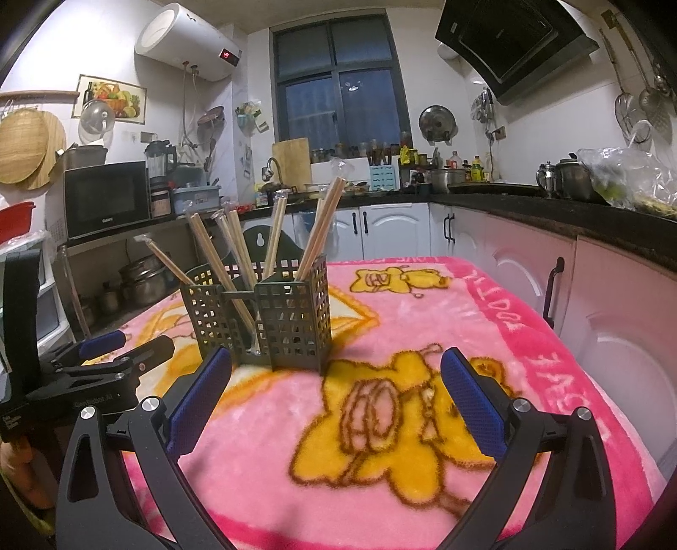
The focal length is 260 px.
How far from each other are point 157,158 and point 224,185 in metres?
0.826

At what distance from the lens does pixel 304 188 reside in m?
1.968

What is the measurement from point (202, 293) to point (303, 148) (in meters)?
1.958

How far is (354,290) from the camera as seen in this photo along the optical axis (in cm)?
51.4

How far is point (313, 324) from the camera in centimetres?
26.5

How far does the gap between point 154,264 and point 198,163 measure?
1.102m

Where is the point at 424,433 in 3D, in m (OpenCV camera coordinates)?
(0.073, 0.129, 0.180)

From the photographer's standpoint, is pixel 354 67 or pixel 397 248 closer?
pixel 397 248

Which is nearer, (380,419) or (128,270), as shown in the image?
(380,419)

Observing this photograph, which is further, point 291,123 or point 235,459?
point 291,123

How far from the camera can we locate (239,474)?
0.150 meters

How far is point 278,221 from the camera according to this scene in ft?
1.043

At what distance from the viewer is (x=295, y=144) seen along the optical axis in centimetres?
191.5

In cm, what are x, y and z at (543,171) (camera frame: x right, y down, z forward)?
(78.1, -40.1, 68.3)

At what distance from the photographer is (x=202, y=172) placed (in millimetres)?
1514

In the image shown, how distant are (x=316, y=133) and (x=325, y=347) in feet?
7.179

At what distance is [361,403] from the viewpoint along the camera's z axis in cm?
22.7

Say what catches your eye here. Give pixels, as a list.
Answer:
- sink (273, 188)
